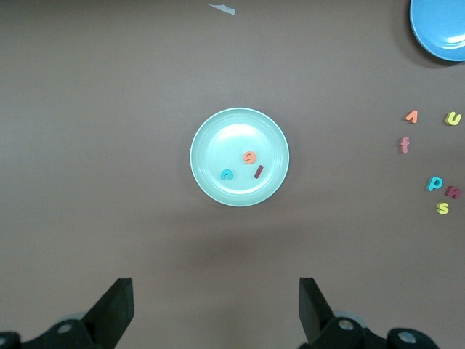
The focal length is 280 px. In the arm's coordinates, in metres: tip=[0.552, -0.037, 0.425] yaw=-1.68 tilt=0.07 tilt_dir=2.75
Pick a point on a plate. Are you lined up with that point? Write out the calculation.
Plate: pixel (240, 149)
Going straight down, the gripper lands at: (233, 176)
Gap right in the picture: about 0.014 m
Gap up in the picture: about 0.056 m
Picture right, in the arm's axes = (cos(yaw), sin(yaw)) = (cos(-1.68), sin(-1.68)) = (-0.109, -0.994)
Picture up, in the arm's axes = (-sin(yaw), cos(yaw)) = (0.994, -0.109)
Move = gap right * picture right + gap up * picture up = 0.014 * (-0.109, -0.994) + 0.056 * (0.994, -0.109) = (0.054, -0.020) m
New position = tip + move = (0.552, -0.037) + (0.054, -0.020) = (0.606, -0.057) m
Length of the move = sqrt(0.054^2 + (-0.020)^2) = 0.058 m
Lined up (within 0.02 m)? 0.058 >= 0.02, so no
